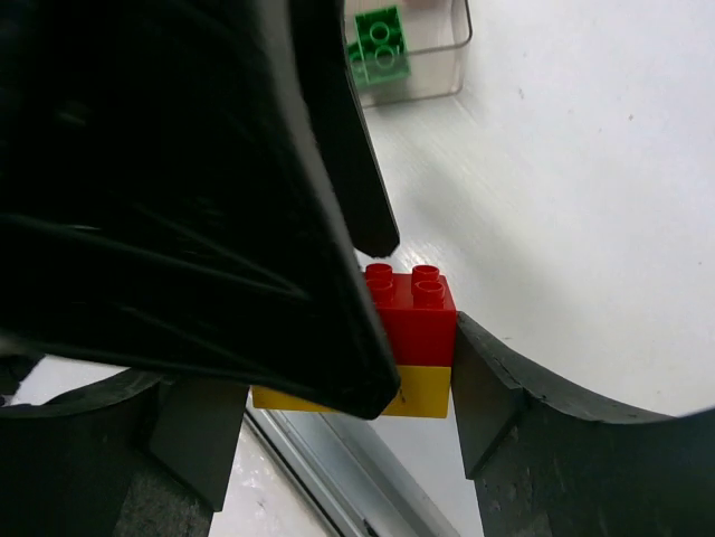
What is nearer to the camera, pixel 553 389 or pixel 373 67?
pixel 553 389

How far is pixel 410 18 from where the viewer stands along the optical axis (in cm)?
33.8

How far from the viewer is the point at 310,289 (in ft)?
0.266

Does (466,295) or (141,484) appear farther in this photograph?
(466,295)

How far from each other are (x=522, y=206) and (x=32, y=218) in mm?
292

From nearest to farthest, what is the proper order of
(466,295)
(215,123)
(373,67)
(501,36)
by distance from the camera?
1. (215,123)
2. (373,67)
3. (466,295)
4. (501,36)

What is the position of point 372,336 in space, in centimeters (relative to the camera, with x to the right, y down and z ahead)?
(0.1, 1.5, 9.0)

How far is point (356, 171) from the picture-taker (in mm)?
155

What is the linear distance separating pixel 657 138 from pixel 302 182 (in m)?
0.325

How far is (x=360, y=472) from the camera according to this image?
303 mm

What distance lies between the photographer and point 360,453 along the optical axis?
30.3 cm

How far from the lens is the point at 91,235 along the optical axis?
0.068 m

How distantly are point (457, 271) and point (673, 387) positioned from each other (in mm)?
155

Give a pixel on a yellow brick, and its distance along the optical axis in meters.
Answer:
(423, 392), 0.137 meters

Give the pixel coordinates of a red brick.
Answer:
[413, 314]

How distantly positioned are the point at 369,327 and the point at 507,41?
1.037 ft

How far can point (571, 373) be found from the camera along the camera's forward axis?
287mm

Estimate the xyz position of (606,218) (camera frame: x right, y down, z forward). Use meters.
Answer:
(0.164, -0.032, 0.299)

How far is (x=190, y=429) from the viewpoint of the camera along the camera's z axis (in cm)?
9.3
